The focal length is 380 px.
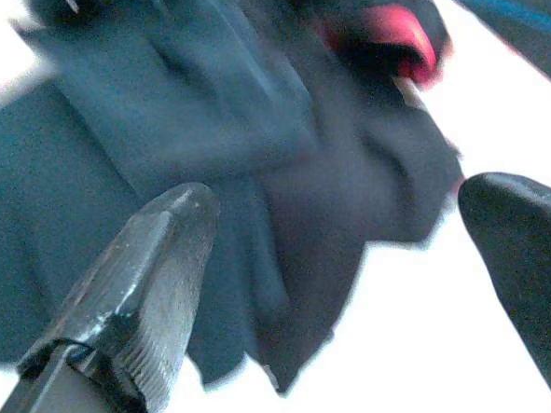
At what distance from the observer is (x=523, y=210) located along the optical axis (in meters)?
0.076

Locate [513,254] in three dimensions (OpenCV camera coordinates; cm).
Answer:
(5.1, 1.0, 8.1)

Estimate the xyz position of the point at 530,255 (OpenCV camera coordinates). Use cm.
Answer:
(5.1, 1.0, 7.5)

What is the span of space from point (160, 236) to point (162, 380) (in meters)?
0.025

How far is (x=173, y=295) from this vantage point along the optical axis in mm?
68

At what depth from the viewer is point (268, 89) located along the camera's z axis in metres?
0.203

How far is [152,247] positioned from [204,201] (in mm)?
26

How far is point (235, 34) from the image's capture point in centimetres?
20.9

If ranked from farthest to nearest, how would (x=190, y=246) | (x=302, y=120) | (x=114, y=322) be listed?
1. (x=302, y=120)
2. (x=190, y=246)
3. (x=114, y=322)

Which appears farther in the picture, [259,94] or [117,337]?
[259,94]

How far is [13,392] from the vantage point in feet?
0.178

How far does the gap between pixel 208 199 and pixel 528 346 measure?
0.249ft

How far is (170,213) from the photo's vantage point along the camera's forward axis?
0.239ft

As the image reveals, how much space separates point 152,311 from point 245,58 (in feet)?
0.581

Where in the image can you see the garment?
[213, 140]

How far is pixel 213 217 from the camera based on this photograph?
0.096 metres

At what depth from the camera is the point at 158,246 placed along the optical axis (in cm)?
6.4

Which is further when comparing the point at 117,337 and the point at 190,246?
the point at 190,246
